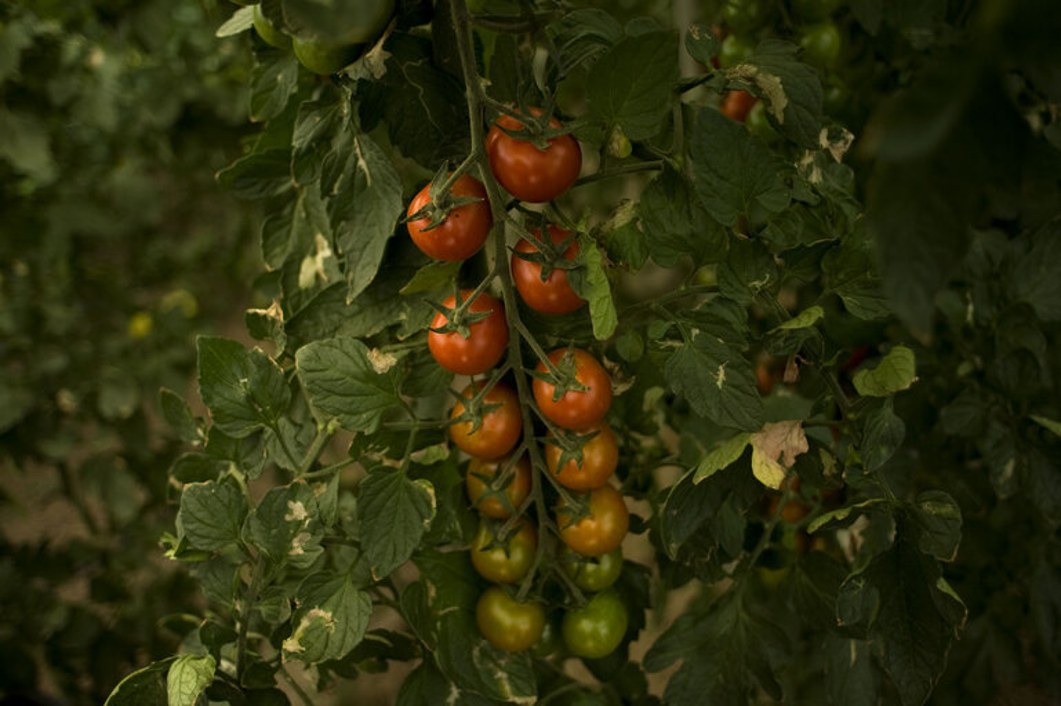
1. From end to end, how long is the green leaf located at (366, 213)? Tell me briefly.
I'd guess 5.8cm.
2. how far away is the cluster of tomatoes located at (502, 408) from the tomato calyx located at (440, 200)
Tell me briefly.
Close to 8.8cm.
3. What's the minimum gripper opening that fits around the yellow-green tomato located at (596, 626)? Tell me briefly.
That'd be about 2.4cm.
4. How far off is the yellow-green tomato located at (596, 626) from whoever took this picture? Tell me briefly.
About 38.7cm.
